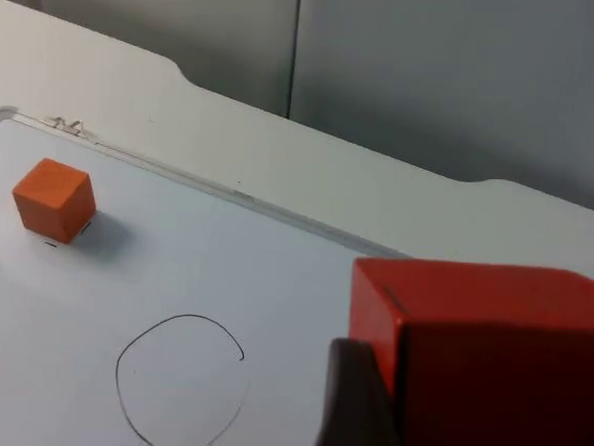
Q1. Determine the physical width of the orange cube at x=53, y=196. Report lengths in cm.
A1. 7.4cm

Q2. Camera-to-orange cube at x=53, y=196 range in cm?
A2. 56.7cm

